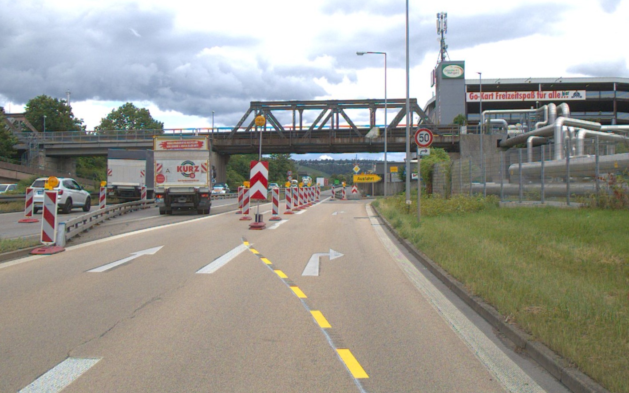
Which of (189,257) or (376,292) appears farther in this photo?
(189,257)

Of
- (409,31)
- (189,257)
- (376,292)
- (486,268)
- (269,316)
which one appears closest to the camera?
(269,316)

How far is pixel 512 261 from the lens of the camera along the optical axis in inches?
464

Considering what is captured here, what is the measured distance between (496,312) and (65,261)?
8805 mm

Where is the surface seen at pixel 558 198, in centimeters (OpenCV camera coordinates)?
(936, 7, 2743)

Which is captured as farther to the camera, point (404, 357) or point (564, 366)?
point (404, 357)

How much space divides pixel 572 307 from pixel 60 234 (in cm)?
1157

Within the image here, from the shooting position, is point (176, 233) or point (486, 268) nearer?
point (486, 268)

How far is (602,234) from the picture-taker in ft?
51.1

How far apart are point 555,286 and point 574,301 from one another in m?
1.32

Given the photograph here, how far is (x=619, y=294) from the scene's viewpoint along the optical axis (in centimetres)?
838

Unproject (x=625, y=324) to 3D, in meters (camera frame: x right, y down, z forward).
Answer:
(2.79, 1.09, 6.42)

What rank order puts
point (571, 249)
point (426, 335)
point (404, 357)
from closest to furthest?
point (404, 357) → point (426, 335) → point (571, 249)

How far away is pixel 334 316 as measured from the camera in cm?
843

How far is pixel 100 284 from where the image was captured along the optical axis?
425 inches

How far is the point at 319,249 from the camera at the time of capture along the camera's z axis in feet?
55.2

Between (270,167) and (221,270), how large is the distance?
11250 mm

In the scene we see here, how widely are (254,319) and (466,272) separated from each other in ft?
13.1

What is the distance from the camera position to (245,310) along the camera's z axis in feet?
28.5

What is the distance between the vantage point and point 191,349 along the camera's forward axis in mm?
6695

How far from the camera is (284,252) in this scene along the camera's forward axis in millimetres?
15963

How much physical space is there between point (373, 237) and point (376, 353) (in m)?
14.1

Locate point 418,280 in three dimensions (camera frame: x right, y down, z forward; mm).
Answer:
(1697, 1295, 11665)
